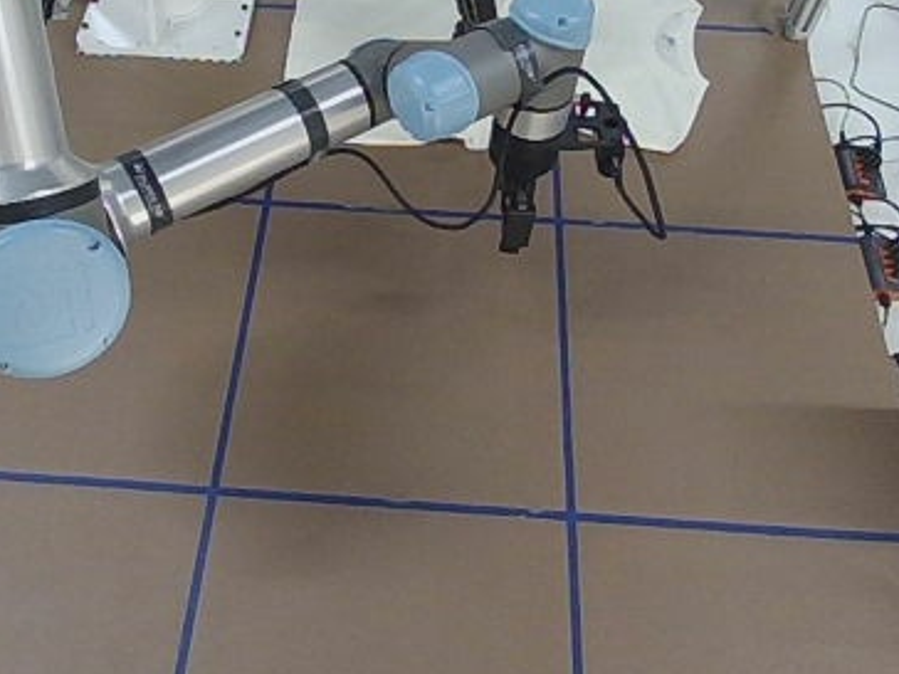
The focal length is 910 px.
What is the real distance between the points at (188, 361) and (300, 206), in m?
0.267
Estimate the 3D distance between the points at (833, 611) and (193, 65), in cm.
109.6
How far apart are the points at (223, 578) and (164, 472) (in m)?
0.140
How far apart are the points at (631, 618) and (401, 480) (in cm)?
27.8
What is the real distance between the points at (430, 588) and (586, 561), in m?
0.170
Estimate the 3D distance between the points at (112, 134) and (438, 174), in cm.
46.9
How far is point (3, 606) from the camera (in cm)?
94.9
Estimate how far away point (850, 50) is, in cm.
156.6
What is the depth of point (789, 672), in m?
0.911
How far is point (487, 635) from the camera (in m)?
0.932
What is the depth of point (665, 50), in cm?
141.4
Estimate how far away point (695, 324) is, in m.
1.146
